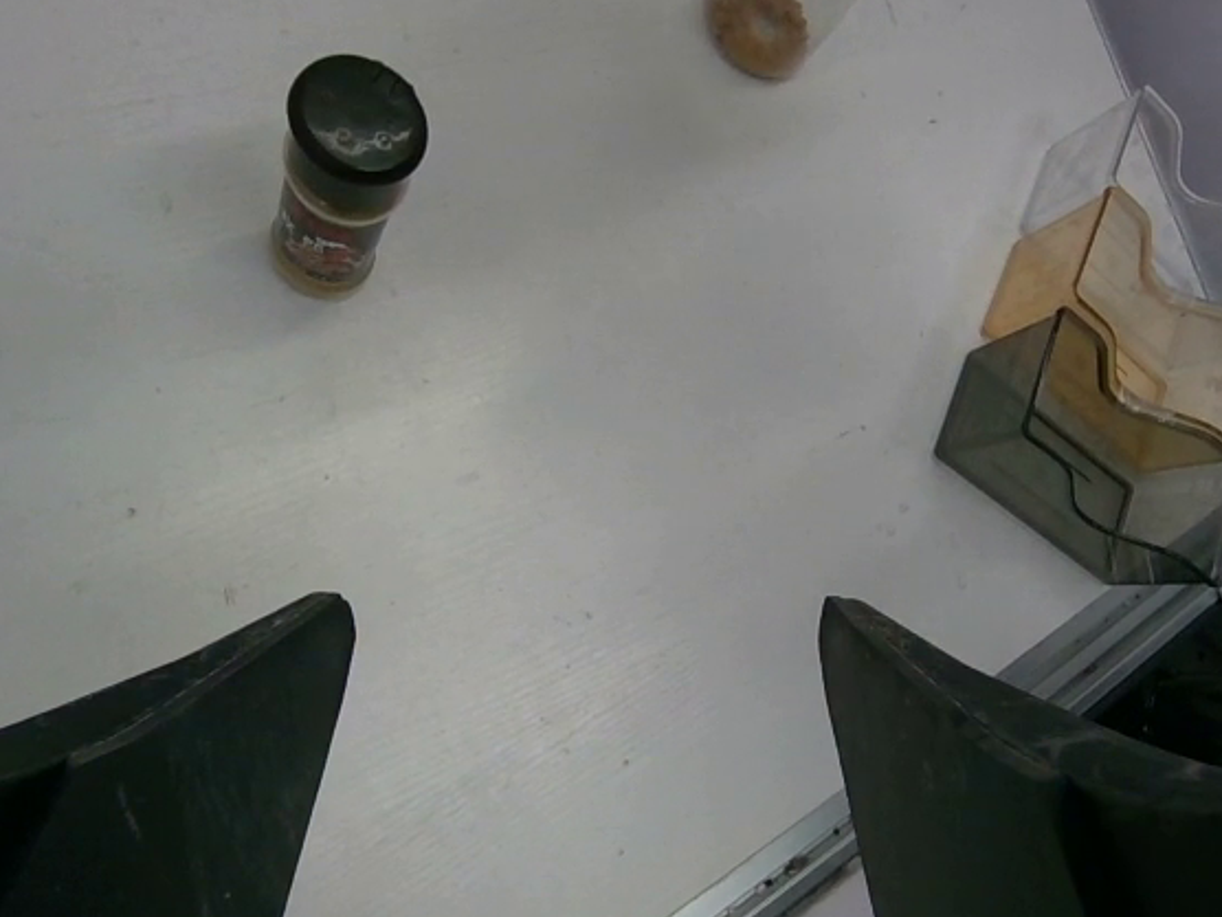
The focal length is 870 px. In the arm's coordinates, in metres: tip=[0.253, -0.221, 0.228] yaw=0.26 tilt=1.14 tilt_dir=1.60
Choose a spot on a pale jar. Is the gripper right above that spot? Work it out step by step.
Pale jar: pixel (765, 27)
Going straight down, the gripper lands at: (363, 656)
Error right in the picture ≈ 0.172 m
Error up in the picture ≈ 0.315 m
Picture right, in the arm's axes = (cos(yaw), sin(yaw)) = (cos(0.26), sin(0.26)) = (0.966, 0.257)
Picture up, in the arm's axes = (-sin(yaw), cos(yaw)) = (-0.257, 0.966)
Move = error right × picture right + error up × picture up = 0.172 × (0.966, 0.257) + 0.315 × (-0.257, 0.966) = (0.085, 0.348) m
Goal = tip + move = (0.253, -0.221) + (0.085, 0.348) = (0.338, 0.127) m
Distance to move = √(0.085² + 0.348²) = 0.358 m
Lined up (within 0.02 m)? 0.358 ≥ 0.02, so no
